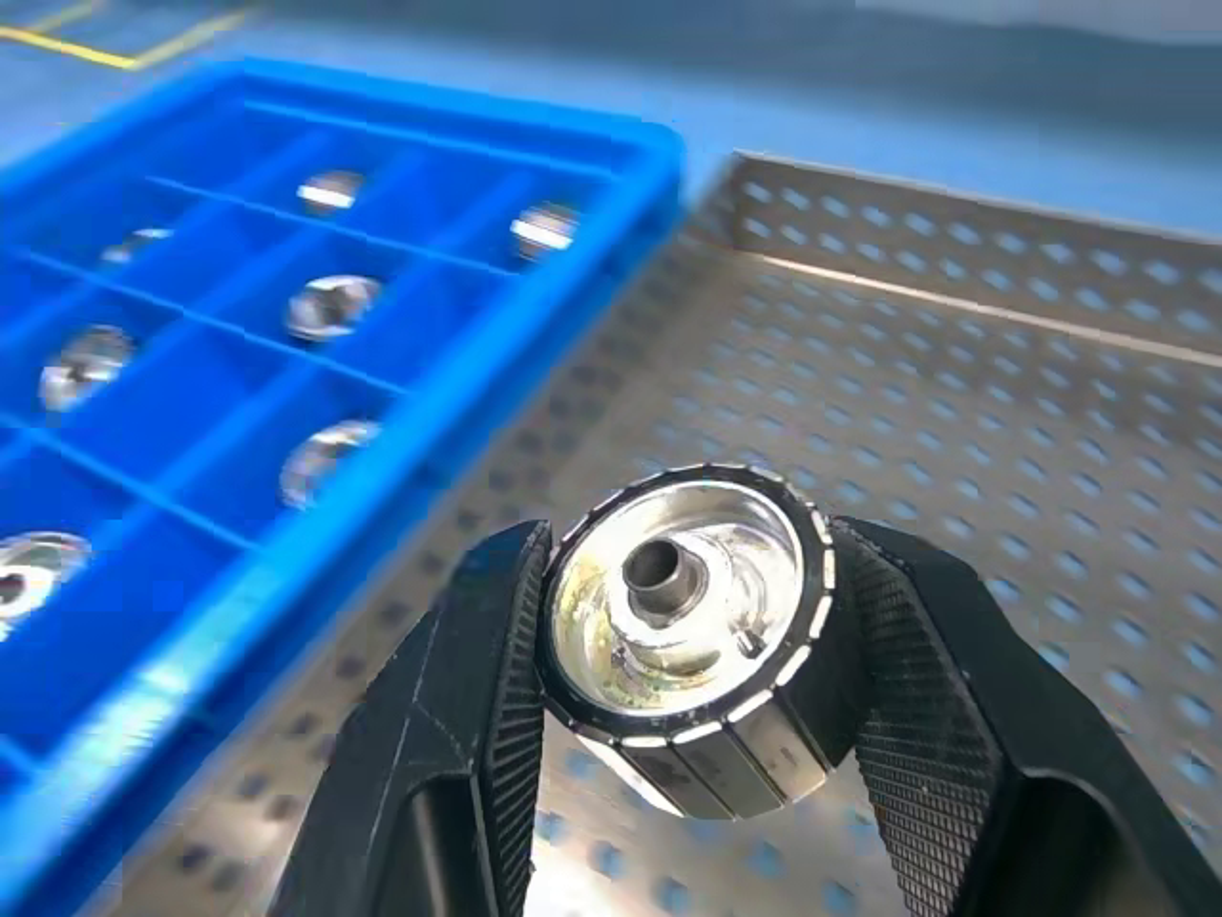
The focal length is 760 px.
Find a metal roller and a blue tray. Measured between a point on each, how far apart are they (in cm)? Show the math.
Metal roller: pixel (701, 667), depth ~ 7.7 cm
Blue tray: pixel (455, 176), depth ~ 31.7 cm
Gap across the image ~ 15.7 cm
Depth gap = 31.7 - 7.7 = 24.0 cm
Distance = sqrt(gap across the image**2 + depth gap**2) = sqrt(15.7**2 + 24.0**2) = 28.7 cm
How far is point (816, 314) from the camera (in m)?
0.28
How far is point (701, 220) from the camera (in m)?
0.30
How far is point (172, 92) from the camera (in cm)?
33.6
